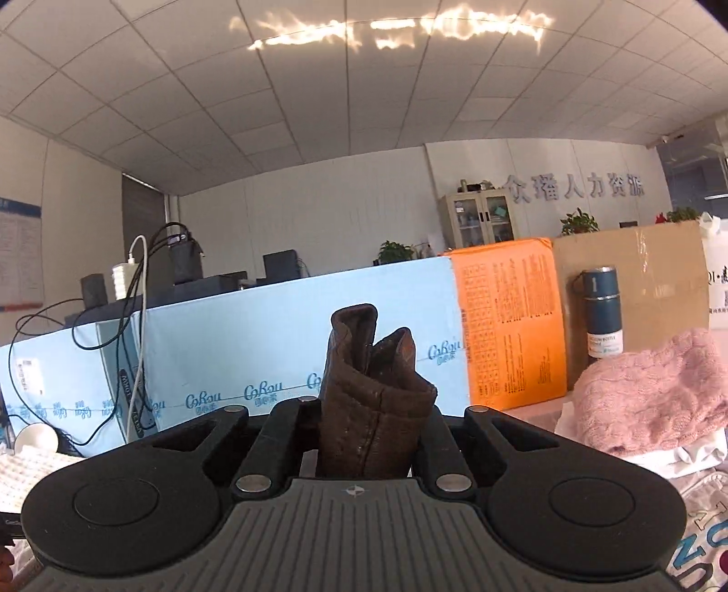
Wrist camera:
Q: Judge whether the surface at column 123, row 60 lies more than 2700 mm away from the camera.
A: No
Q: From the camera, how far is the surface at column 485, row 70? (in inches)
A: 89.5 in
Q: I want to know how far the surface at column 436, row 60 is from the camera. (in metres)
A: 2.141 m
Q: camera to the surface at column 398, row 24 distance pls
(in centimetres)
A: 168.5 cm
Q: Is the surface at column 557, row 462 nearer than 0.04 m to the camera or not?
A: No
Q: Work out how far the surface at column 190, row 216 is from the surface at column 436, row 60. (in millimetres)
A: 3524 mm
